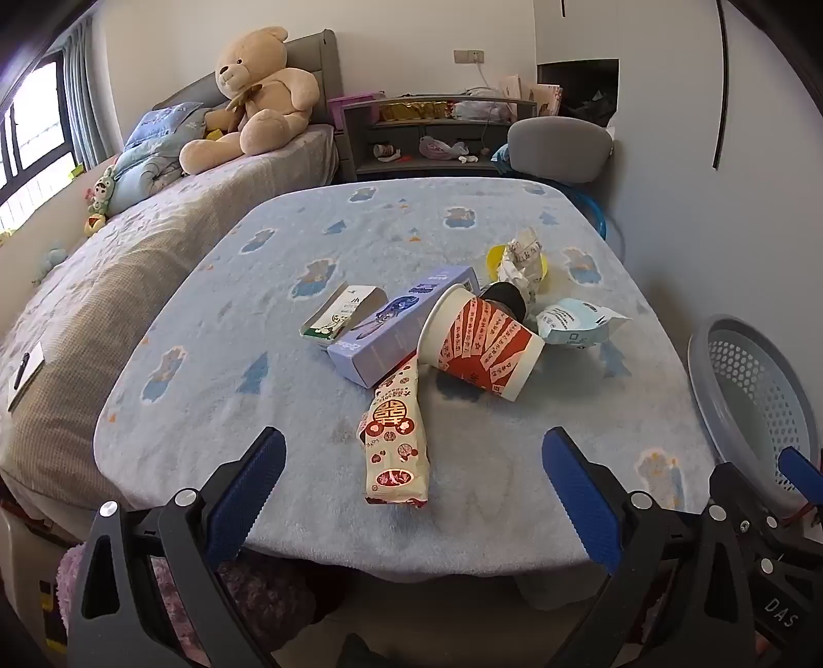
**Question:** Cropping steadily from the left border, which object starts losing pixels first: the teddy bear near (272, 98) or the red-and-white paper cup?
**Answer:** the teddy bear

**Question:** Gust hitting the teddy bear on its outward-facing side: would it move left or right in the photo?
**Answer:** right

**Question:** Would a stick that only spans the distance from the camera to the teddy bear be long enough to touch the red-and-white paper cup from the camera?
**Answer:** yes

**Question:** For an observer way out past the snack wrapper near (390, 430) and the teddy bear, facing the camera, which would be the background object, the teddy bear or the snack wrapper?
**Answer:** the snack wrapper

